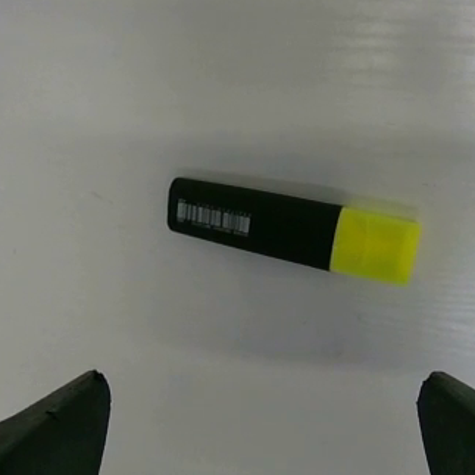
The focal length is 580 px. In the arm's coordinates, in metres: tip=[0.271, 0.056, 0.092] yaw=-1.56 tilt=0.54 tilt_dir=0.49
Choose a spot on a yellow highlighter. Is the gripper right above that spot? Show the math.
Yellow highlighter: pixel (319, 234)
Going straight down, the gripper lands at: (327, 268)
Gap right in the picture ≈ -0.004 m
Gap up in the picture ≈ 0.014 m
Picture right, in the arm's axes = (cos(yaw), sin(yaw)) = (cos(-1.56), sin(-1.56)) = (0.011, -1.000)
Picture up, in the arm's axes = (-sin(yaw), cos(yaw)) = (1.000, 0.011)
Move = gap right × picture right + gap up × picture up = -0.004 × (0.011, -1.000) + 0.014 × (1.000, 0.011) = (0.014, 0.004) m
Goal = tip + move = (0.271, 0.056) + (0.014, 0.004) = (0.285, 0.060) m
Length of the move = √(0.014² + 0.004²) = 0.015 m
Lined up (within 0.02 m)? 0.015 < 0.02, so yes
